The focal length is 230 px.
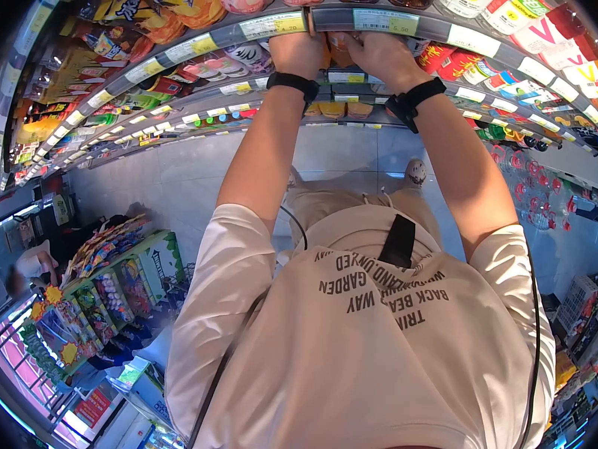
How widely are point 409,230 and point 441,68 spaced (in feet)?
1.26

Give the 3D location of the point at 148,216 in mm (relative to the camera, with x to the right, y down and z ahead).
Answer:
(-1300, -73, 1677)

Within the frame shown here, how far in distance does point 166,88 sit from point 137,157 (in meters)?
1.46

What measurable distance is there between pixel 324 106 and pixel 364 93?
0.848 feet

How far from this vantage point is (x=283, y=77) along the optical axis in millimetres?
282

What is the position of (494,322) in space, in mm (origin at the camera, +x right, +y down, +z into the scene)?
(196, 97, 150)

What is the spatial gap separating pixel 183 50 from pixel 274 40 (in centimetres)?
14.1

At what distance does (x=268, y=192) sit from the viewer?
30.6 cm

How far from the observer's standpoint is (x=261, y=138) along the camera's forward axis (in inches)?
11.48

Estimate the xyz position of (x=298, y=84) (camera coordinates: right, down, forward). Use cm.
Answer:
(-0.1, -20.3, 28.7)

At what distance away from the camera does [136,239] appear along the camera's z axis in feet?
4.78

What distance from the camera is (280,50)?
269mm

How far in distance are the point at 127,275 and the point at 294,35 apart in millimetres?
1630

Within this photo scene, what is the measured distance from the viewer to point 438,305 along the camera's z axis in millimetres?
211

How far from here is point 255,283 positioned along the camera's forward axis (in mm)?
241

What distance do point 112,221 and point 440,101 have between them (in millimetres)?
1942

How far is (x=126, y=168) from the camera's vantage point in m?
1.54

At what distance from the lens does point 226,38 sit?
0.23 m
